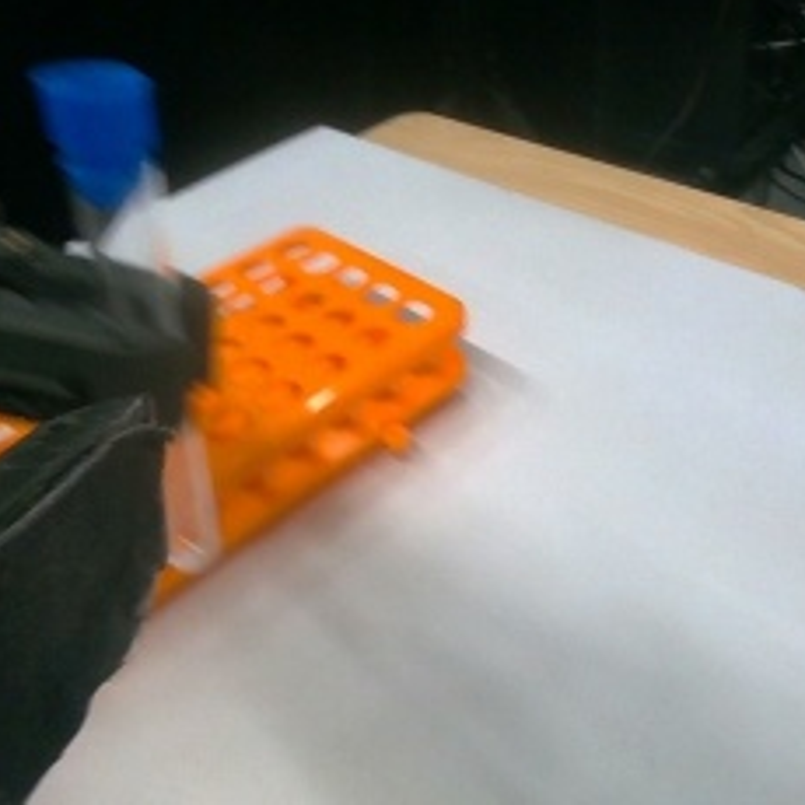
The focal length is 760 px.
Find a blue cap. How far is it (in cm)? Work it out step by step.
Pixel: (96, 99)
Endpoints: (53, 142), (155, 117)
Span in pixels = √((155 - 53)² + (142 - 117)²) = 105 px
Physical span ≈ 1.8 cm
Distance from the camera = focal length × physical span / span in pixels = 760 × 1.8 / 105 = 13.0 cm
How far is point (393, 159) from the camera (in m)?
0.555
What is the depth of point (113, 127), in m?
0.129
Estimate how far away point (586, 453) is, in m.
0.315
